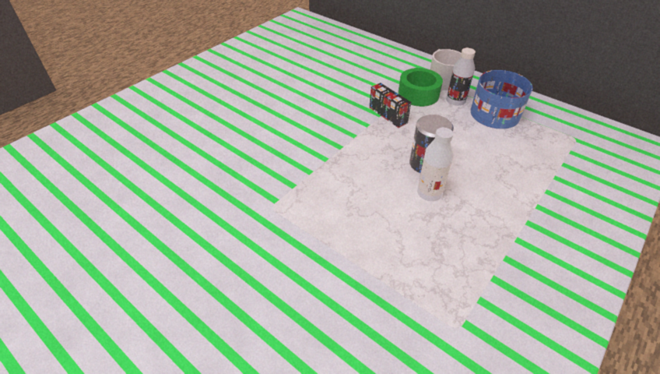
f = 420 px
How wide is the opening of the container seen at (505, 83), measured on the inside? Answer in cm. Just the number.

11.8

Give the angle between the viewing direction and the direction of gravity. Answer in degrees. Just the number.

45

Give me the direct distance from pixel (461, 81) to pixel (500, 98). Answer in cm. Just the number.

11.2

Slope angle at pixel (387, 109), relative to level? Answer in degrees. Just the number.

90

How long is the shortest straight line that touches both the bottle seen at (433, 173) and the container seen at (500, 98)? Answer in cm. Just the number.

25.5

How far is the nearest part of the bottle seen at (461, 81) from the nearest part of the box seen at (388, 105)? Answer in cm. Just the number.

14.6

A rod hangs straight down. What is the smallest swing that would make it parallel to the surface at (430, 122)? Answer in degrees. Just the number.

90

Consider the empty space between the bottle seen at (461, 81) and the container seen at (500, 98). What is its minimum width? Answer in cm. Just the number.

1.8

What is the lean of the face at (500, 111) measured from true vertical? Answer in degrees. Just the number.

0

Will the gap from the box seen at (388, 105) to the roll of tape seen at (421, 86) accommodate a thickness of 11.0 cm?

No.

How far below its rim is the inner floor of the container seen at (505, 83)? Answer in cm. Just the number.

8.5

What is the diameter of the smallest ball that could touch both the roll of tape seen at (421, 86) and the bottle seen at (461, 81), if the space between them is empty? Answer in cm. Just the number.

1.8

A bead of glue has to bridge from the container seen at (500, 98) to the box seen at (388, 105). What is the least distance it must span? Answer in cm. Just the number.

16.6

